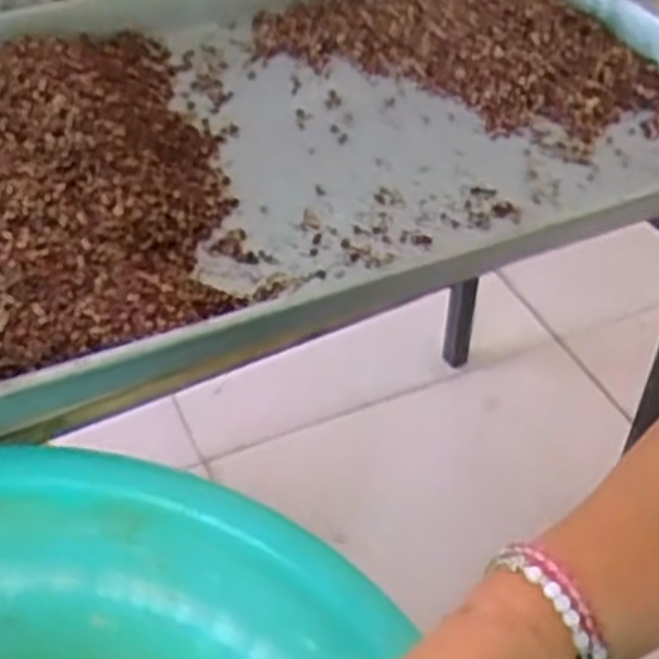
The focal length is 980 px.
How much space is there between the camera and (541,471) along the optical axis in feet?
4.843

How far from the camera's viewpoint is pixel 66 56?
69.8 cm

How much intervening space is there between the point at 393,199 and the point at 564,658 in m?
0.367

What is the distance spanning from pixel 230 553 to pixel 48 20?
0.456 metres

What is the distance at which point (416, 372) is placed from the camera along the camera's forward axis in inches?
60.07

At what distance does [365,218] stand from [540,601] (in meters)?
0.333

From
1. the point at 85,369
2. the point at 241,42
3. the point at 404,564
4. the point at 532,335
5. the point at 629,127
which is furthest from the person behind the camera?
the point at 532,335

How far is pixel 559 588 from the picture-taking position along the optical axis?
1.135ft

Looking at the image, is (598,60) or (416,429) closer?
(598,60)

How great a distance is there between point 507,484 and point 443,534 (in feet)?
0.404

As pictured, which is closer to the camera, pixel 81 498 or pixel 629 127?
pixel 81 498

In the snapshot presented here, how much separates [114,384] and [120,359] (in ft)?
0.079

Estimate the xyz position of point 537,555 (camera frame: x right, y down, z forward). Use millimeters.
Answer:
(77, 83, 359)

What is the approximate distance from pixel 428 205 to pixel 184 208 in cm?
15.9

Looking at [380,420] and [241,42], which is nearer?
[241,42]

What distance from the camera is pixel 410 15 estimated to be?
794mm

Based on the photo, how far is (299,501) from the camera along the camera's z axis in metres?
1.418

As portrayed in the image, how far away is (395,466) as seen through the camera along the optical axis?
1.446 metres

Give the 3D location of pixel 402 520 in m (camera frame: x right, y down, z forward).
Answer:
(0.108, 0.281, 1.434)

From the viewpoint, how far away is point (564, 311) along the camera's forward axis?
1.697m

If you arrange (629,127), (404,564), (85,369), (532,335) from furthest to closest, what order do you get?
(532,335) → (404,564) → (629,127) → (85,369)

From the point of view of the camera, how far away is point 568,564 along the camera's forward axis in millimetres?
354

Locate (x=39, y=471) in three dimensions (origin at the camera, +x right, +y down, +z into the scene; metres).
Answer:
(-0.142, 0.069, 0.479)
